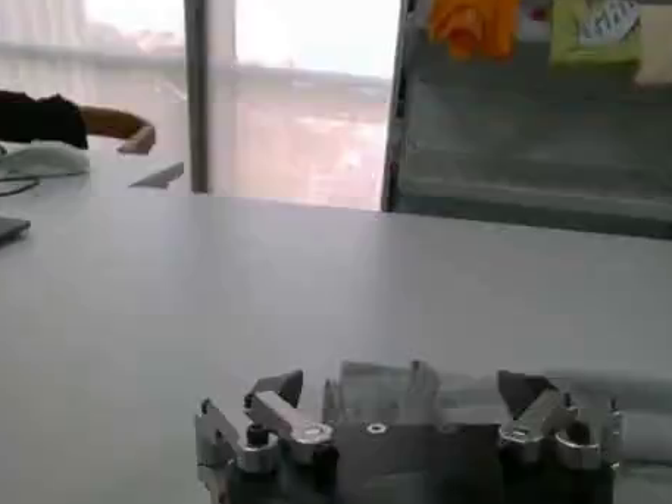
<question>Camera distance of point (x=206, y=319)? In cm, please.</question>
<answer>34.6 cm</answer>
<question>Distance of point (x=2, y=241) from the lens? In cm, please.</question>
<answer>44.7 cm</answer>
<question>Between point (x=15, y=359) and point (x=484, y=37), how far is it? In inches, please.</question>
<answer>41.2 in</answer>
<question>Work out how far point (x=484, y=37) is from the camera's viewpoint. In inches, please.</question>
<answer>40.9 in</answer>
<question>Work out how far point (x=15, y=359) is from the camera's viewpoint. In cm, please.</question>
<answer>29.0 cm</answer>
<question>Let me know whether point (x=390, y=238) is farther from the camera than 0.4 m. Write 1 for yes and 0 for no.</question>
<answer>1</answer>
